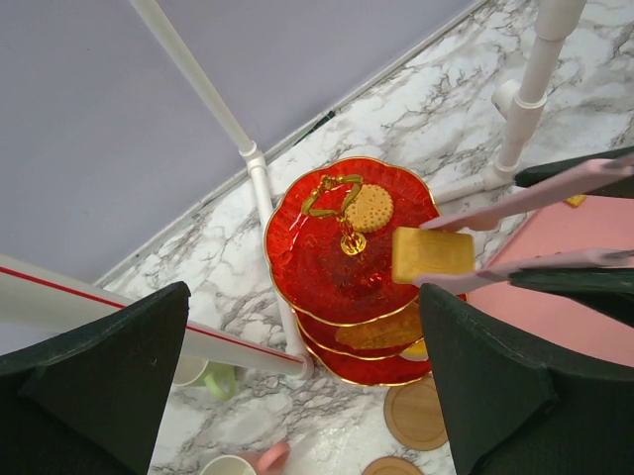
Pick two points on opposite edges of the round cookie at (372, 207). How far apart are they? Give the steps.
Actual span ≈ 4.7 cm
Endpoints: (357, 231), (384, 190)
Span in the image = √((384 - 357)² + (231 - 190)²) = 49 px
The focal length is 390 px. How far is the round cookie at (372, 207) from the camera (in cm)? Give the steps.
Depth = focal length · actual span / span in the image = 390 · 4.7 / 49 = 37.4 cm
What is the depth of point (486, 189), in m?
0.576
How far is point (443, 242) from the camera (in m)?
0.253
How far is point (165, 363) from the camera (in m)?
0.127
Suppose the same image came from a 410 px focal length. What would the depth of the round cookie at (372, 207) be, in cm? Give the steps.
Depth = focal length · actual span / span in the image = 410 · 4.7 / 49 = 39.3 cm
